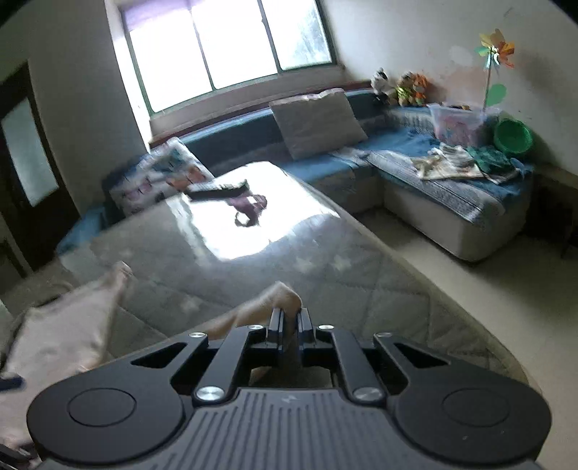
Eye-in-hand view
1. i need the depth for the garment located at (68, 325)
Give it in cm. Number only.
27.7
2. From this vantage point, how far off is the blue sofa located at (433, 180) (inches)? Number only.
41.5
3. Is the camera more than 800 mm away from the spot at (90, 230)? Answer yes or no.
Yes
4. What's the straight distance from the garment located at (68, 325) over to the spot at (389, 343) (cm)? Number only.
40.7
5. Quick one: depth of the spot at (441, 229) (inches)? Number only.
43.0
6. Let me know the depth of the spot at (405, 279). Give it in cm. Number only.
22.1
